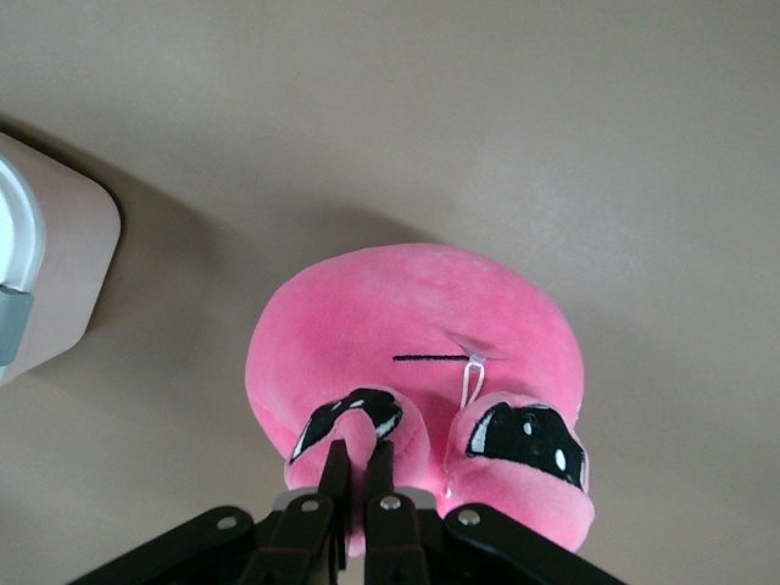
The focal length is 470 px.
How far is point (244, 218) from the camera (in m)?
0.466
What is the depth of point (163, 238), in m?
0.478
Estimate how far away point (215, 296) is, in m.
0.485
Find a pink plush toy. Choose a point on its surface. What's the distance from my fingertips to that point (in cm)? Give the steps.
Where the fingertips would meet: pixel (361, 466), depth ≈ 16.4 cm
Pink plush toy: pixel (423, 347), depth ≈ 21.0 cm
Ahead = object depth - fingertip depth = 21.0 - 16.4 = 4.6 cm
Right of the fingertips ≈ 2.4 cm
Down from the fingertips ≈ -3.6 cm
Total distance = sqrt(ahead^2 + right^2 + down^2) = sqrt(4.6^2 + 2.4^2 + (-3.6)^2) = 6.3 cm
